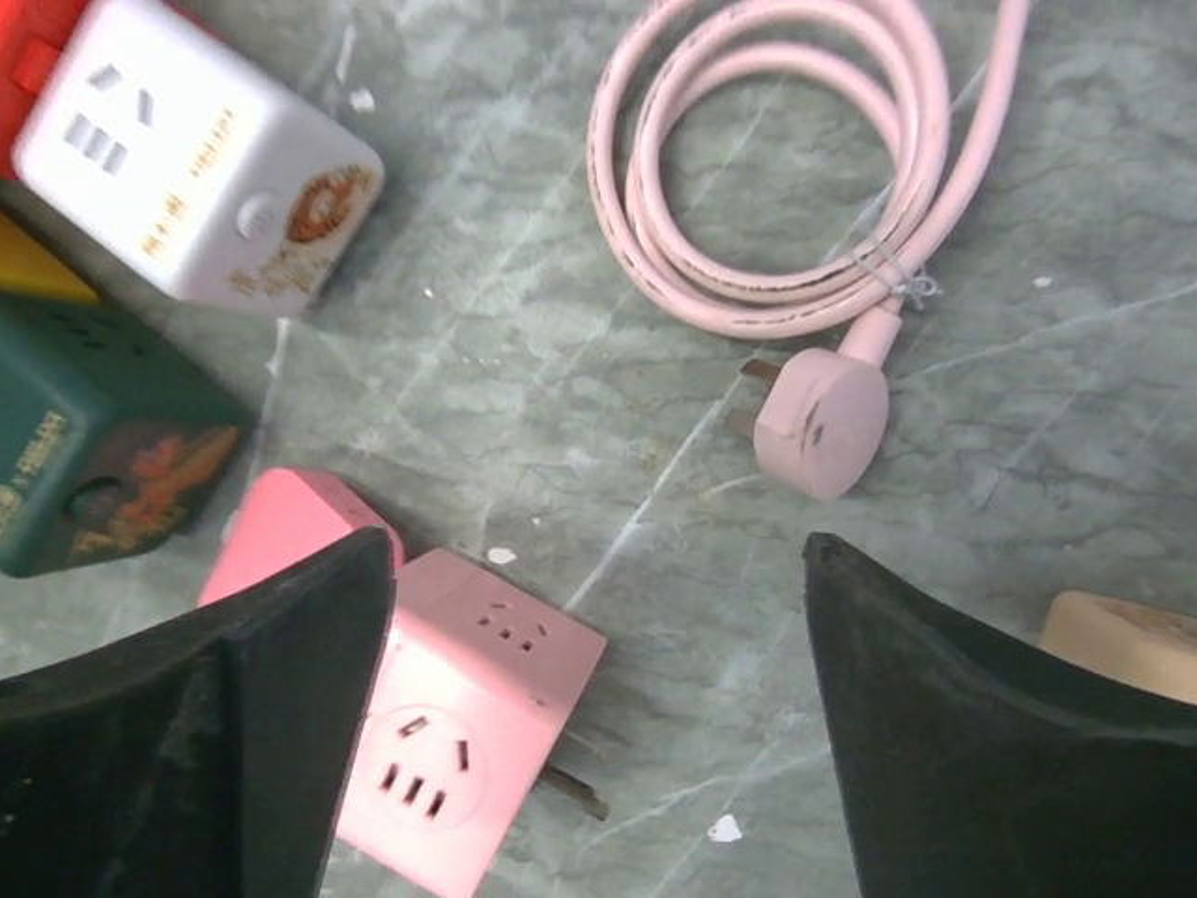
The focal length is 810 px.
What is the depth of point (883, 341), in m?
0.203
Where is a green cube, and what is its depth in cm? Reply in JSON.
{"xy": [64, 431], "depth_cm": 19.7}
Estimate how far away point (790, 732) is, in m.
0.238
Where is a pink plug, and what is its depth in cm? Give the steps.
Position in the image: (818, 429)
Opposite edges: (746, 367), (888, 414)
Apparent size = √((888 - 746)² + (414 - 367)²) = 150 px
True size ≈ 3.8 cm
Depth = focal length × true size / apparent size = 810 × 3.8 / 150 = 20.5 cm
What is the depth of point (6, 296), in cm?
21.2
